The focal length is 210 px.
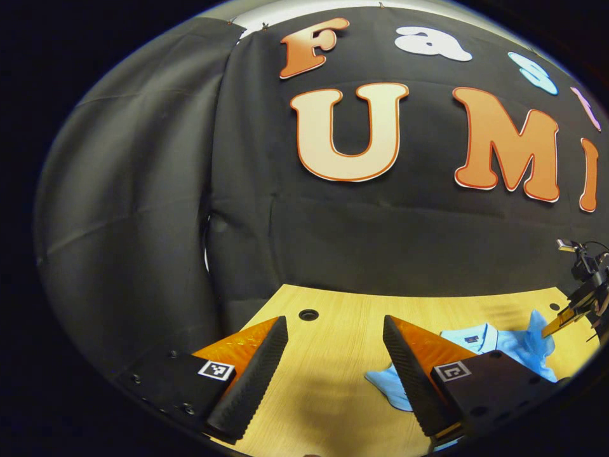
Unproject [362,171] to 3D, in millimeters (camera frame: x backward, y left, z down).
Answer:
(-471, -140, -163)

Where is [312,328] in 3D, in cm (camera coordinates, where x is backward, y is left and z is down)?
(-46.6, -1.2, 29.1)

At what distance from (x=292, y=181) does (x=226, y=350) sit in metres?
0.54

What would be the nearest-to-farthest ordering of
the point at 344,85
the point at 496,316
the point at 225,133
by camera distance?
the point at 496,316 < the point at 344,85 < the point at 225,133

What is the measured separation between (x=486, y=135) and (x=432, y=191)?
0.23 metres

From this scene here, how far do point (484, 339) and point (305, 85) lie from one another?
91.4 centimetres

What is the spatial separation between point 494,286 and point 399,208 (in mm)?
419

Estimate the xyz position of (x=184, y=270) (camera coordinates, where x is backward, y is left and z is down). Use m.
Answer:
(-0.473, 0.331, 0.124)

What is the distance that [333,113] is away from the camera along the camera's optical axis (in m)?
0.46

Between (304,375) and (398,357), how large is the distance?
0.34 meters

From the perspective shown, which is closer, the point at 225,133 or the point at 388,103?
the point at 388,103

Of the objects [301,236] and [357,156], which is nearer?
[357,156]

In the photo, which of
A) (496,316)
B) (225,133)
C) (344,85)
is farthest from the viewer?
(225,133)

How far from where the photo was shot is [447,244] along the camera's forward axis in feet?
1.37

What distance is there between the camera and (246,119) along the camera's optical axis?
1.759 feet

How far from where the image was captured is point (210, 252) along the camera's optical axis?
1.970ft

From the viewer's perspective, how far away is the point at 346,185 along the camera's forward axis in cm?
50.4

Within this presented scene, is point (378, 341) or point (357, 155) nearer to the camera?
point (378, 341)

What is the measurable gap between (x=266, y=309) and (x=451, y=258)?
0.55 m

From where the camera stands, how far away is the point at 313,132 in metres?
0.50

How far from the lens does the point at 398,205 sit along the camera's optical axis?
454 mm

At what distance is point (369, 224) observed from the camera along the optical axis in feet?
1.66

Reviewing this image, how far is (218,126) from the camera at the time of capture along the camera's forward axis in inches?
20.20
